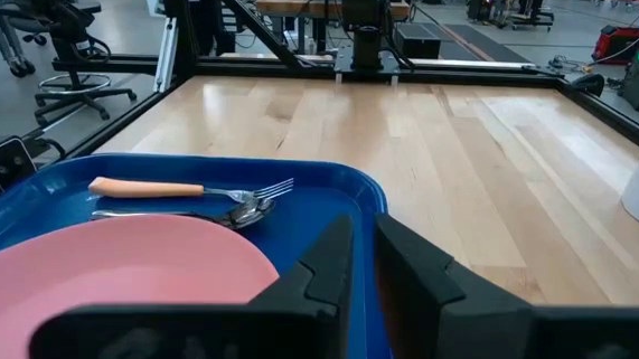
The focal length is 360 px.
A string stretched from the tan-handled fork seen at column 184, row 188 to the point at column 378, row 68 would measure 483 mm.
The z-distance from the camera to the point at column 8, row 128 is 2298 mm.
The distance between the lens and the point at column 550, row 93 is 668 mm.
The distance from the camera to the point at column 431, row 230 comes out to 321 mm.
Depth-wise, of the point at column 396, row 62 and the dark spoon seen at column 244, row 214, the nearer is the dark spoon seen at column 244, row 214.
The nearer to the camera, of the point at column 367, row 134 and the tan-handled fork seen at column 184, row 188, is the tan-handled fork seen at column 184, row 188.
Relative to the camera, the point at column 198, row 39 sits at a depth of 722 mm.
